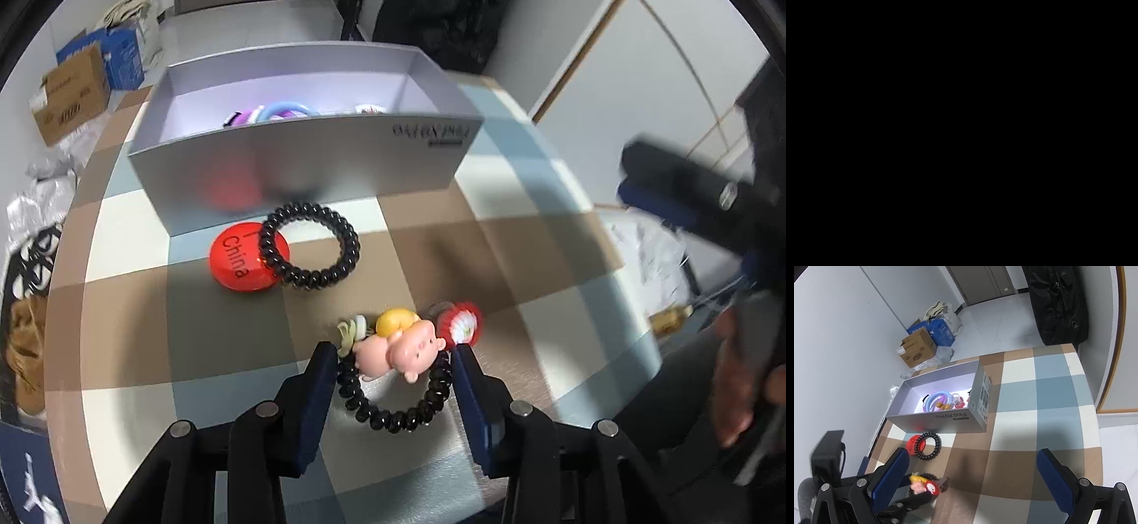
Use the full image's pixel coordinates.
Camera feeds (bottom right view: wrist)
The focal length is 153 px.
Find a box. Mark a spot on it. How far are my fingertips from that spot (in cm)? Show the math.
Where the fingertips would meet: pixel (974, 446), depth ~ 12.9 cm
Box: pixel (942, 417), depth ~ 21.2 cm
Ahead = object depth - fingertip depth = 21.2 - 12.9 = 8.3 cm
Right of the fingertips ~ -4.5 cm
Down from the fingertips ~ -1.9 cm
Distance = sqrt(ahead**2 + right**2 + down**2) = sqrt(8.3**2 + (-4.5)**2 + (-1.9)**2) = 9.6 cm
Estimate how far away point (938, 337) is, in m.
1.279
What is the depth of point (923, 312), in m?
1.459
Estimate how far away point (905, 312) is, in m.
1.217
